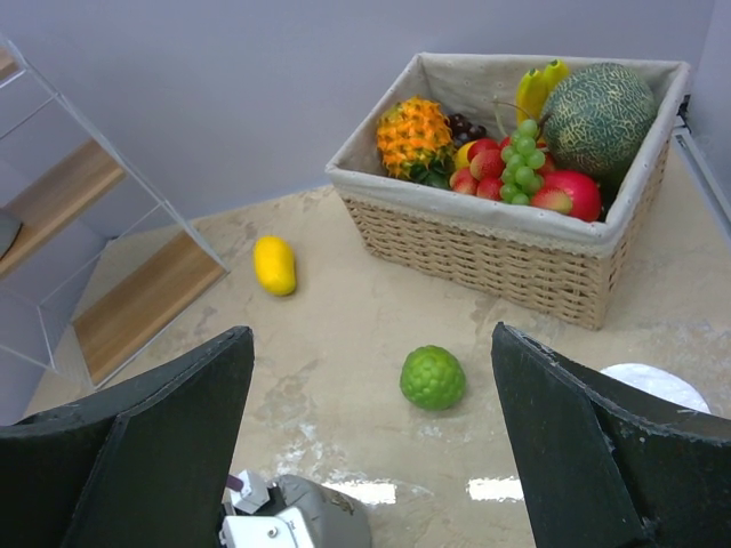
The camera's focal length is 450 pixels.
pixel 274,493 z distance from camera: 290 mm
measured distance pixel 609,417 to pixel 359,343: 562 mm
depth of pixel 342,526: 427 mm
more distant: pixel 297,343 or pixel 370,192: Pixel 297,343
